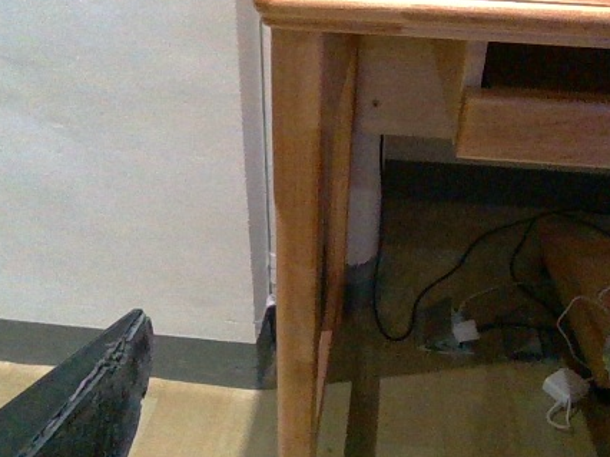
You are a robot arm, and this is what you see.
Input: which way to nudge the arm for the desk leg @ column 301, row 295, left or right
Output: The desk leg @ column 301, row 295? left.
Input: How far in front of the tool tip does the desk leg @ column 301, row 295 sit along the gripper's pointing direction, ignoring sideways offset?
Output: 33 centimetres along the approach axis.
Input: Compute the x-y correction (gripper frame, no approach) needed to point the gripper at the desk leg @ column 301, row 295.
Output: You'd move 3 centimetres left and 25 centimetres down.
